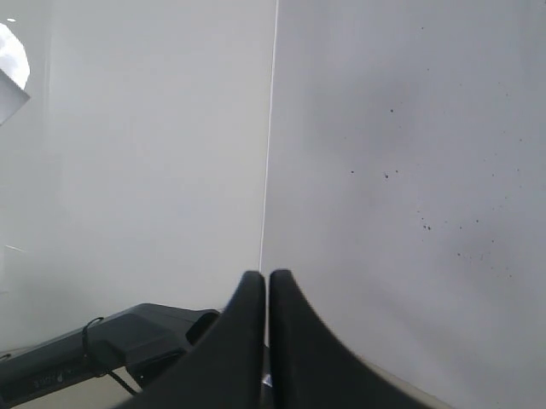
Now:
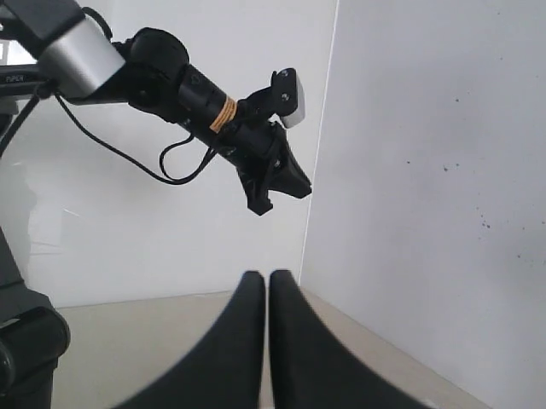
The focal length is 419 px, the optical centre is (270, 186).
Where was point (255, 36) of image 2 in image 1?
[195, 57]
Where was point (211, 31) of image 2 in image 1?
[149, 53]
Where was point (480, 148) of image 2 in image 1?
[416, 155]
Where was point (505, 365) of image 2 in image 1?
[456, 361]
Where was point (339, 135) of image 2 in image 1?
[285, 149]
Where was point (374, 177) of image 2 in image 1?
[321, 189]
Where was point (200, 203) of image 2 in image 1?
[150, 227]
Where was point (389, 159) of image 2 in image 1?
[334, 170]
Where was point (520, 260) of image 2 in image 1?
[460, 258]
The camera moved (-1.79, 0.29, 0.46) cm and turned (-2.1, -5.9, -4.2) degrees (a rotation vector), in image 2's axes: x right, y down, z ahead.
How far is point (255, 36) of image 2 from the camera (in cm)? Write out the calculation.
In image 1: (195, 57)
Lens distortion: small
Without the rotation = (195, 57) rotated by (2.1, 5.9, 4.2) degrees = (248, 38)
Disparity in x = 248 − 255 = -7 px, too small to triangulate
Estimated depth ≈ 106.8 cm
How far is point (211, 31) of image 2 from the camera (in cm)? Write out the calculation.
In image 1: (149, 53)
Lens distortion: small
Without the rotation = (149, 53) rotated by (2.1, 5.9, 4.2) degrees = (204, 32)
Disparity in x = 204 − 211 = -7 px, too small to triangulate
Estimated depth ≈ 100.5 cm
